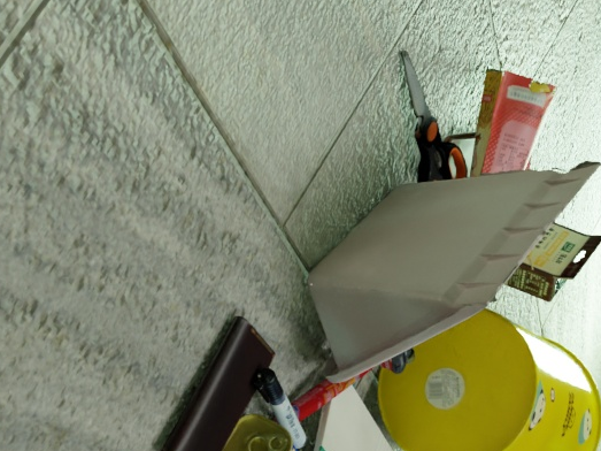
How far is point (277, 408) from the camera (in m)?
0.910
